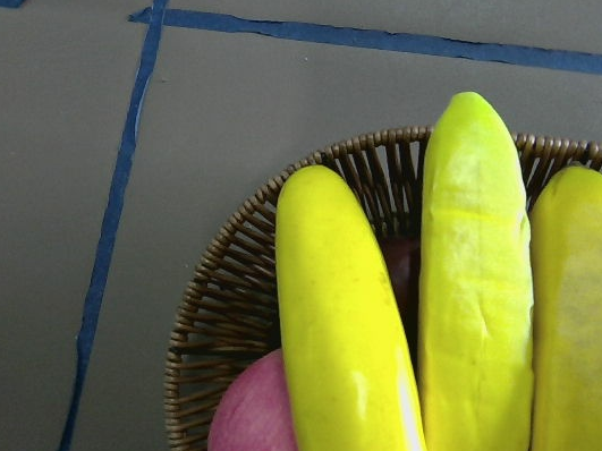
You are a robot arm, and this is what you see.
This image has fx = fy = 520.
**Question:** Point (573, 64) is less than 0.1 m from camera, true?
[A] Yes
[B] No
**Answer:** [B]

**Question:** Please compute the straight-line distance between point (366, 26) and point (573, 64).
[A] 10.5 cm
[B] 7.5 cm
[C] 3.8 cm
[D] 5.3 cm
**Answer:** [A]

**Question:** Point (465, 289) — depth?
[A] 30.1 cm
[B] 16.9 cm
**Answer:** [B]

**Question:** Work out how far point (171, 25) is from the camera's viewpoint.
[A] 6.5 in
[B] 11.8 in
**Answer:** [B]

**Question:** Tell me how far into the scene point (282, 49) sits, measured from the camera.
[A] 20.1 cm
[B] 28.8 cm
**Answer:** [B]

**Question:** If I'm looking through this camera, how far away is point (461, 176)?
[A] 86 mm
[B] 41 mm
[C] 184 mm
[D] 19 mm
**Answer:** [C]

